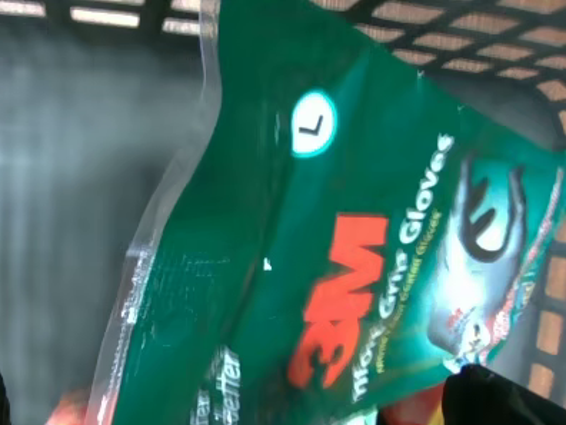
For the fingers to point straight at the green packet seen at (335, 264), how much horizontal and vertical travel is needed? Tell me briefly. The offset is 31 mm right and 2 mm up.
What is the projected distance from the fingertips to the green packet seen at (335, 264) along the approach direction? Tell me briefly. 46 mm from the fingertips.
